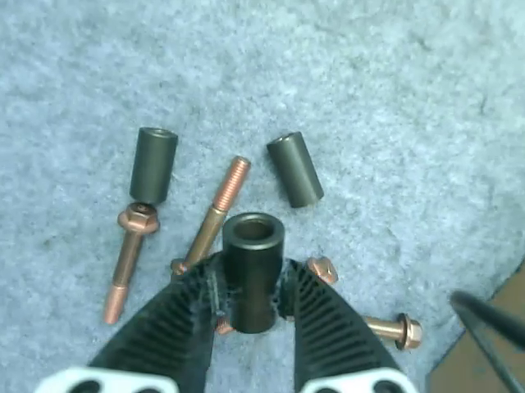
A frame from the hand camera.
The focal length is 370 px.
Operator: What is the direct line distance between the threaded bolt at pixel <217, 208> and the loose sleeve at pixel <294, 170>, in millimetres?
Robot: Straight line: 44 mm.
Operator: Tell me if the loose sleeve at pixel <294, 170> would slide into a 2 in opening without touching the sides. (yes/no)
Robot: Yes
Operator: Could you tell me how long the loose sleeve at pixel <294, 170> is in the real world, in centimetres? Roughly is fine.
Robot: About 3 cm, I think.
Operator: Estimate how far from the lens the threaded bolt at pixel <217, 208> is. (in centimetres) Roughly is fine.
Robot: 19 cm.
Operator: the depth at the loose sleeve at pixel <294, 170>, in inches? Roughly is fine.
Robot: That's 7 in.
